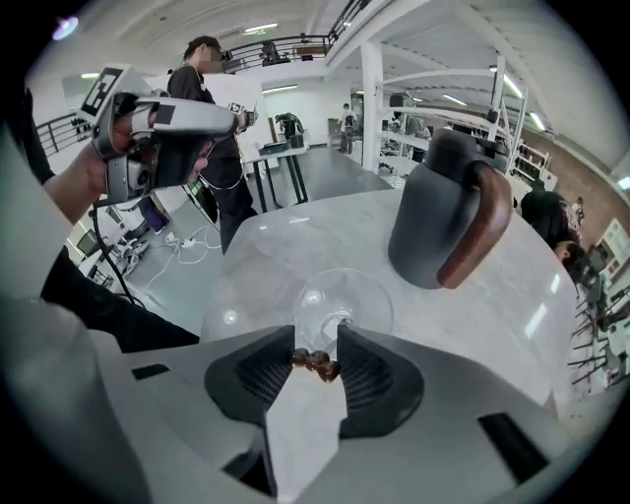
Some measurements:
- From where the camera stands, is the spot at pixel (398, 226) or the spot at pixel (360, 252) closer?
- The spot at pixel (398, 226)
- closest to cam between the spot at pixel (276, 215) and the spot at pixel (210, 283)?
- The spot at pixel (276, 215)
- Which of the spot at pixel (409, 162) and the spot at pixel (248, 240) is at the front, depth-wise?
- The spot at pixel (248, 240)
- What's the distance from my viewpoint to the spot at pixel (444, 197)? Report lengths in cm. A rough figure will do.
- 11 cm
